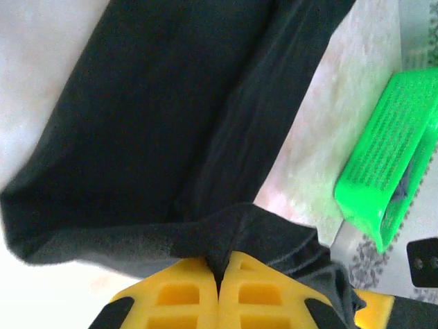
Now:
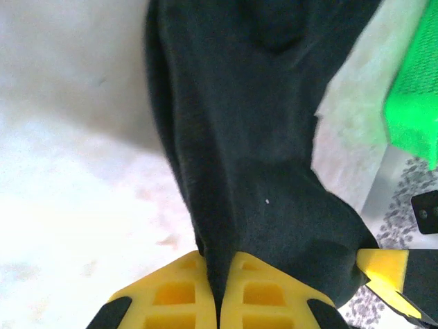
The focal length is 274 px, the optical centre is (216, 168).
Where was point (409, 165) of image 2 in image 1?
[364, 240]
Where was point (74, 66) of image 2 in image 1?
out of view
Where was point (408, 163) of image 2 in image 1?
[363, 238]
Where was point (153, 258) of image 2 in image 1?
out of view
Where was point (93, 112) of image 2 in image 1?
out of view
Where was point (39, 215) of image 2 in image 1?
out of view
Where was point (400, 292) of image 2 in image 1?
out of view
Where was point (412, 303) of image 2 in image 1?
out of view
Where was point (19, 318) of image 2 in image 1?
out of view
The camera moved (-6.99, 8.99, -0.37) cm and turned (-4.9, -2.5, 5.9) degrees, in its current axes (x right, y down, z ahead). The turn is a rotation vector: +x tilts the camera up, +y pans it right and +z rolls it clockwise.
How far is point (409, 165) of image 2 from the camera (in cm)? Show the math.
In image 1: (364, 240)
Lens distortion: small
With the camera's turn undone = (364, 240) rotated by (4.9, 2.5, -5.9) degrees = (383, 201)
Disparity in y = 201 − 165 = 36 px
Pixels from centre = 201 − 168 = 33 px
Depth = (focal length × move down − pixels from centre × move ahead) / disparity = (274 × 8.99 − 33 × (-0.37)) / 36 = (2463.26 − (-12.21)) / 36 = 2475.47 / 36 = 68.8 cm
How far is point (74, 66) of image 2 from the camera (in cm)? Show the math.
In image 1: out of view, so can't triangulate
Estimated depth ≈ 13.5 cm
